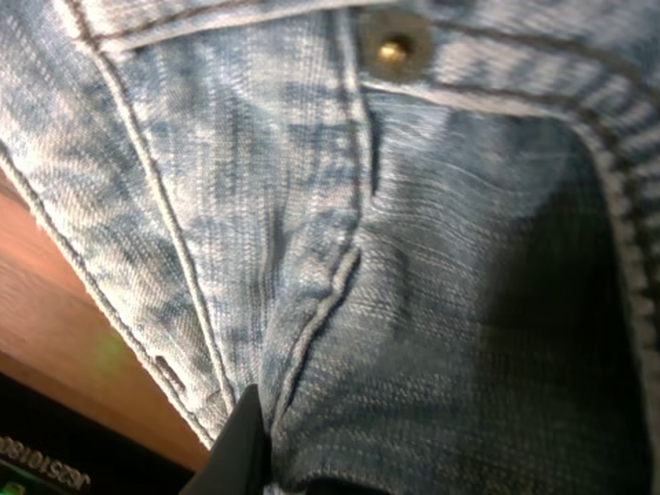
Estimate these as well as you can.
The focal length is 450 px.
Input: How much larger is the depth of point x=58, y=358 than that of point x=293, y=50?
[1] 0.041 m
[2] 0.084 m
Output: 2
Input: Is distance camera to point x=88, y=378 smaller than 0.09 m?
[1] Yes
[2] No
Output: 2
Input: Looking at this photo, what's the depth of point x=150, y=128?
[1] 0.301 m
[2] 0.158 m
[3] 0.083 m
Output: 3
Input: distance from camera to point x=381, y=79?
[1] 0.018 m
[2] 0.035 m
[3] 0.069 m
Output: 3
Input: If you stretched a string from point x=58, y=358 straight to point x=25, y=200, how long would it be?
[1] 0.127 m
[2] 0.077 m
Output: 2
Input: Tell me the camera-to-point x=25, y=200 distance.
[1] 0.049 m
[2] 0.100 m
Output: 2
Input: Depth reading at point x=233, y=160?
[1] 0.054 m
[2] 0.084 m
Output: 2
